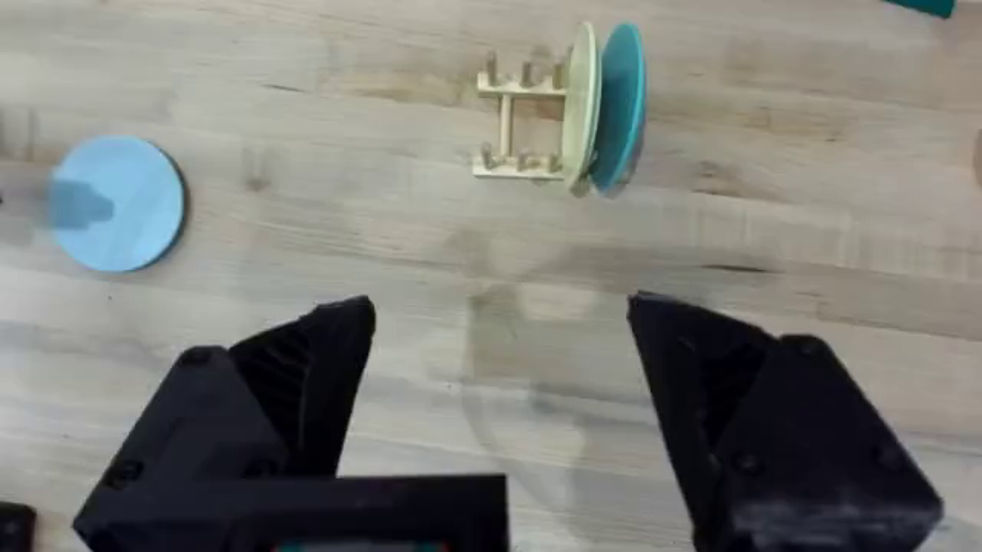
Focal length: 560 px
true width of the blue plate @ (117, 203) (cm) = 12
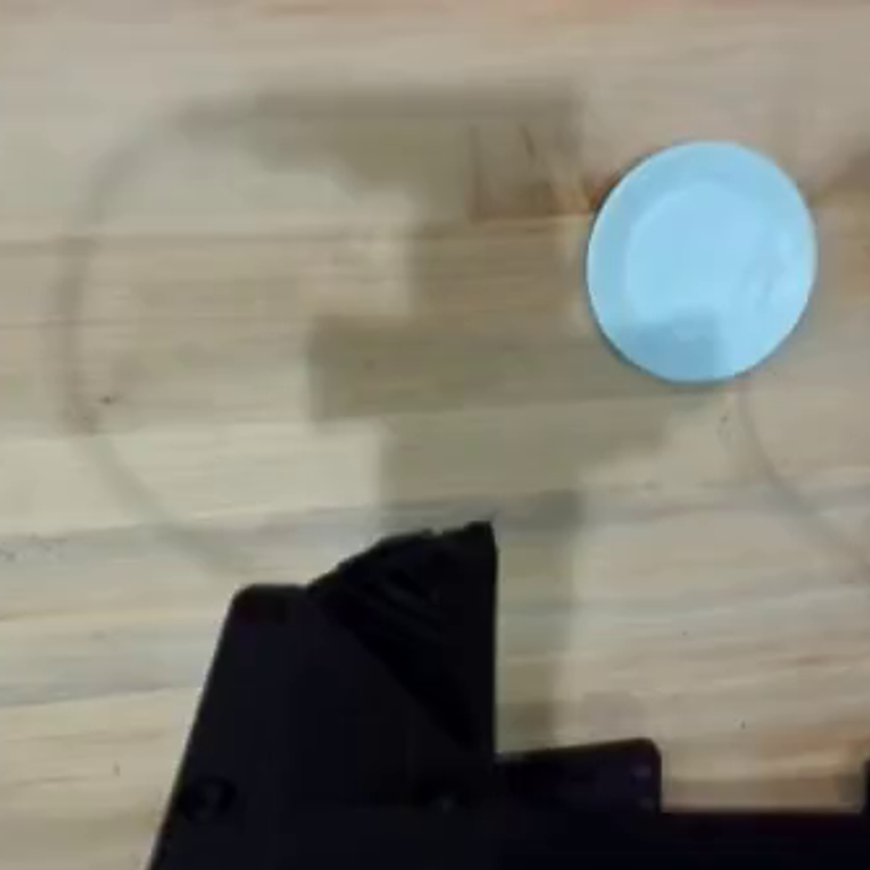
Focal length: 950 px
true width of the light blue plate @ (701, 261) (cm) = 12
